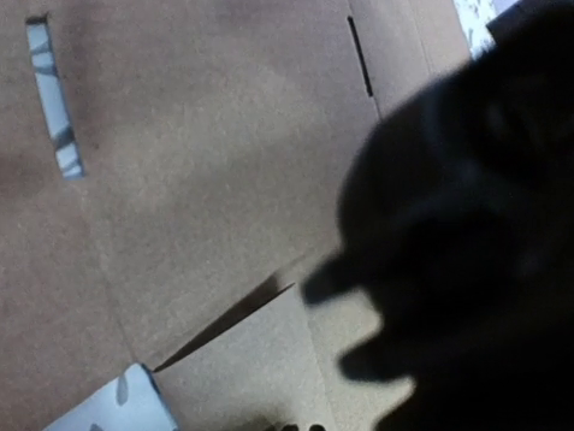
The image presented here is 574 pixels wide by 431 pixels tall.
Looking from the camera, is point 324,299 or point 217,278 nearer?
point 217,278

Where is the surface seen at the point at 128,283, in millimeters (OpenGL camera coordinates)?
(-29, -12, -71)

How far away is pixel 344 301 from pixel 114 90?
0.084 m

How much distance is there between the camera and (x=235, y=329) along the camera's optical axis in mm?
88

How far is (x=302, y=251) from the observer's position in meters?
0.107

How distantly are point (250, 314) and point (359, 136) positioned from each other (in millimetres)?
72

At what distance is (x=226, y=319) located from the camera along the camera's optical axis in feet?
0.285

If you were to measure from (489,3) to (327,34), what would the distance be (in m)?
0.325

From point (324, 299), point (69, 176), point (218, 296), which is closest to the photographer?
point (69, 176)

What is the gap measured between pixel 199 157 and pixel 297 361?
5.7 centimetres

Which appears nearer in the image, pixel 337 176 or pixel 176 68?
pixel 176 68

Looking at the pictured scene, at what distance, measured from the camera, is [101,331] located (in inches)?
2.60

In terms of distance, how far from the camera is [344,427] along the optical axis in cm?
11.3

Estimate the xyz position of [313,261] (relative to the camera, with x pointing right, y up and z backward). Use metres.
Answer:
(0.007, -0.013, -0.110)

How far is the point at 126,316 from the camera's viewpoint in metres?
0.070

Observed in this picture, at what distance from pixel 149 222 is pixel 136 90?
1.02 inches

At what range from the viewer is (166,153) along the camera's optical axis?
7.9 cm

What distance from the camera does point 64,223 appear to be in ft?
0.206

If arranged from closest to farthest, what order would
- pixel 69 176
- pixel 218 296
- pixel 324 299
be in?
1. pixel 69 176
2. pixel 218 296
3. pixel 324 299

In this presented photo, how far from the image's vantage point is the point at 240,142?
0.308ft

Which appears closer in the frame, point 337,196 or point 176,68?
point 176,68

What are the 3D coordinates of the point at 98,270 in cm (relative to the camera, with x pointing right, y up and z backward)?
(-3.3, -0.9, -6.7)
